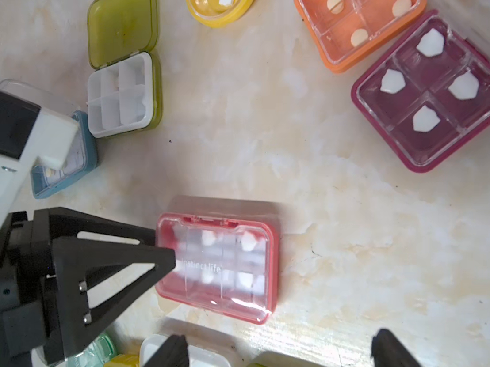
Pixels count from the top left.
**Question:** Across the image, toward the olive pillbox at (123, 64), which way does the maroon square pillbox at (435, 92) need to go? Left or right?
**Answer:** left

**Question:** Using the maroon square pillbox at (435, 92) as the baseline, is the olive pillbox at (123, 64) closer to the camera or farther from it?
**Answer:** farther

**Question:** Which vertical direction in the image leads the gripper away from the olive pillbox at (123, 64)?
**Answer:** down

